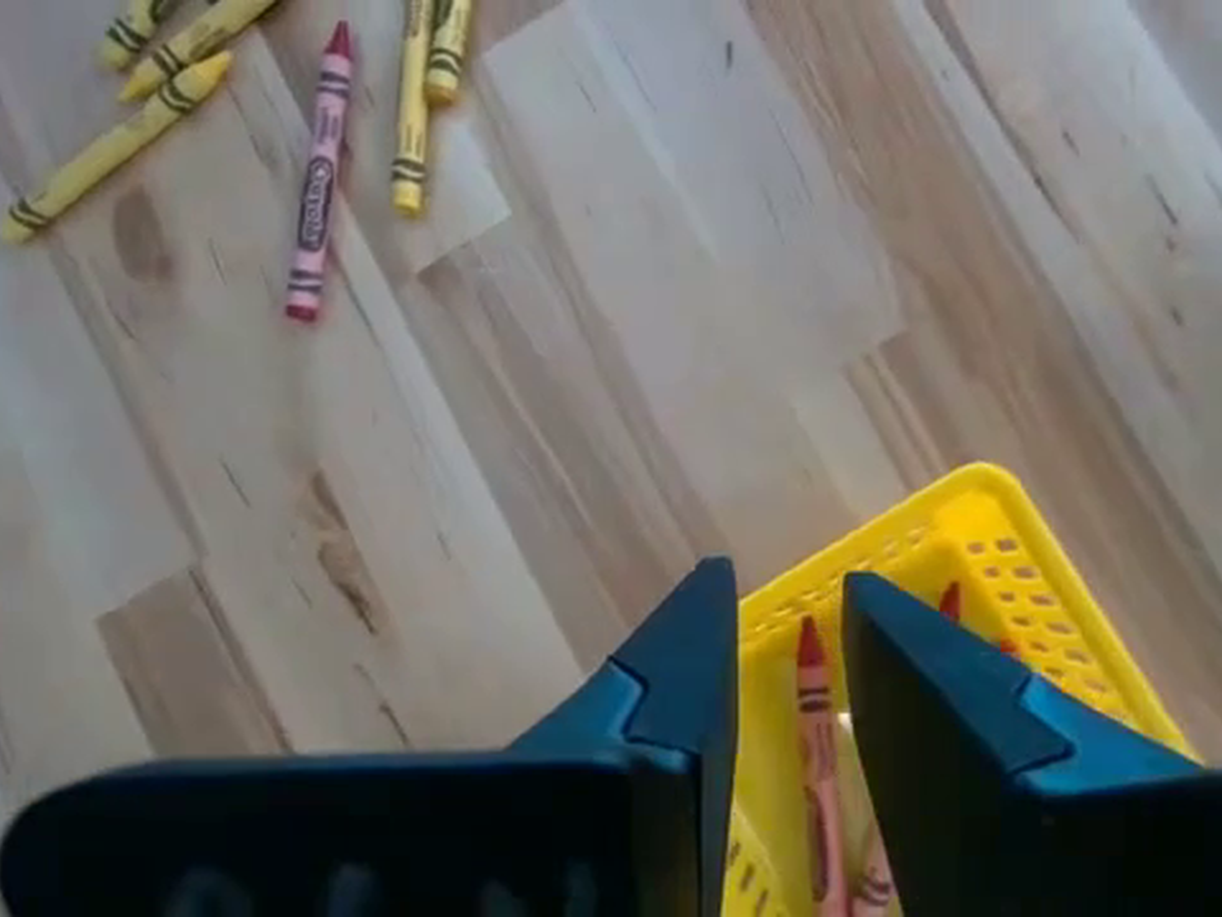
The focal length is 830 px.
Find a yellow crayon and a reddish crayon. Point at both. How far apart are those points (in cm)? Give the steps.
Yellow crayon: pixel (197, 80), depth ≈ 25.5 cm
Reddish crayon: pixel (304, 289), depth ≈ 24.6 cm
Offset in the image plane ≈ 7.7 cm
Depth offset = 25.5 − 24.6 = 0.9 cm
Distance = √(offset in the image plane² + depth offset²) = √(7.7² + 0.9²) = 7.8 cm
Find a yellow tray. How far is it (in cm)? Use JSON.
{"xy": [1011, 559], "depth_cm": 18.4}
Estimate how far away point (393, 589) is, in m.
0.243
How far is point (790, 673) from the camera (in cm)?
22.4
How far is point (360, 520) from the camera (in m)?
0.246
